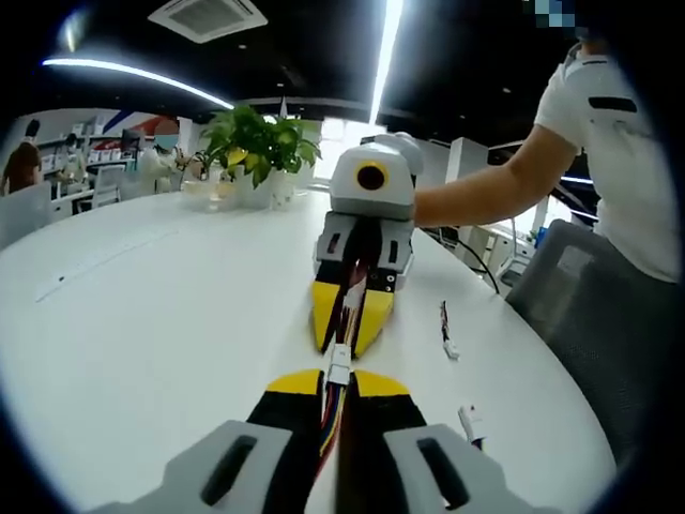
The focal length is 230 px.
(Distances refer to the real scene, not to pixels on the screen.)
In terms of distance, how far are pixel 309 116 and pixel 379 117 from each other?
165.8cm

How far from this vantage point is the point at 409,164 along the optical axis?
0.609 feet

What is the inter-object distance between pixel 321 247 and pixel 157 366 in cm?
15.5

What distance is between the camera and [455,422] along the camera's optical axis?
9.5 centimetres

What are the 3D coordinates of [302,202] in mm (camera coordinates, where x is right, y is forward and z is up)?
(-142, 848, 241)

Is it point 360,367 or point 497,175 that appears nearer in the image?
point 360,367

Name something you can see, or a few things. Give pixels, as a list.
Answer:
- white short-sleeved polo shirt (615, 150)

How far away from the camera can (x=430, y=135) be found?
4564 mm

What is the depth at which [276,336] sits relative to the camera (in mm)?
151

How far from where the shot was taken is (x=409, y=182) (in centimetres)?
17.5

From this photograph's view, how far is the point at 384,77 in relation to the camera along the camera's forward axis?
7.457 feet

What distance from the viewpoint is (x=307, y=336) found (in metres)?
0.16

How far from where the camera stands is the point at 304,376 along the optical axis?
98 millimetres

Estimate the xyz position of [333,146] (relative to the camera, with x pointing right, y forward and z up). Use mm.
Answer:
(-132, 4752, 2763)

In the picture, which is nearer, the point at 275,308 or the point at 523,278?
the point at 275,308

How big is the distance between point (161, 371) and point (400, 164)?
0.23 metres

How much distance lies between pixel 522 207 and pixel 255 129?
0.62m

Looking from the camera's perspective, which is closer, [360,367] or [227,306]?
[360,367]
